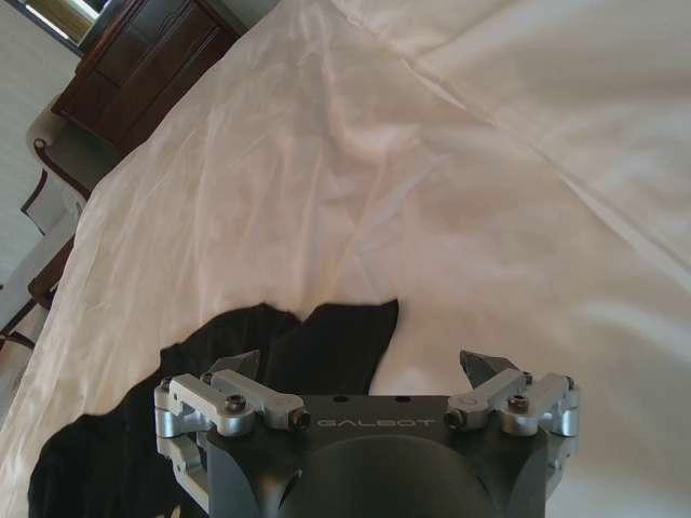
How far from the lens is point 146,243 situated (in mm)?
806

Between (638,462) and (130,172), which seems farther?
(130,172)

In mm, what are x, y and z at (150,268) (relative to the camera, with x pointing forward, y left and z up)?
(723, 331, -13)

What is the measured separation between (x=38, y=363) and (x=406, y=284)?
94.4cm

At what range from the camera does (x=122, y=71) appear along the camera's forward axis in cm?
257.1

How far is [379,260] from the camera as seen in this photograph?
1.225 feet

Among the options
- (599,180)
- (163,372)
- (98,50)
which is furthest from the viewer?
(98,50)

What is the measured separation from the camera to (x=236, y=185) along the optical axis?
0.638 metres

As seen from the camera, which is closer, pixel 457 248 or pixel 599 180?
pixel 599 180

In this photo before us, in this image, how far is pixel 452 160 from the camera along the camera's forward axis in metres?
0.360

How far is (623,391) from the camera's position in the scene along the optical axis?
0.652 ft

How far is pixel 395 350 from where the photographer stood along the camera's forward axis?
0.308 m

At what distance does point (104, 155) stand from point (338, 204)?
3140mm

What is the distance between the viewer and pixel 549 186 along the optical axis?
27.9 centimetres

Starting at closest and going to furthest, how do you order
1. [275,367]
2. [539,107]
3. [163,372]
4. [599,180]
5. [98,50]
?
[599,180] → [539,107] → [275,367] → [163,372] → [98,50]

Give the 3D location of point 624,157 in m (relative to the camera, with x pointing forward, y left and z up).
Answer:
(0.222, -0.149, 0.055)

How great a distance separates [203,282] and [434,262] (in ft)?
1.165

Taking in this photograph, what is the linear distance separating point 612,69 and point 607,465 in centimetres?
21.3

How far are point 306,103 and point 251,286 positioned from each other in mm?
308

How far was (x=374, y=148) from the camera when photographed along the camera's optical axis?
460 millimetres

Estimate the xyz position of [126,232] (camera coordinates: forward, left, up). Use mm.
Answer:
(931, 480, 62)

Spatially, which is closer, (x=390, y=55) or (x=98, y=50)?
(x=390, y=55)

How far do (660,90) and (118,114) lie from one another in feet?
10.223
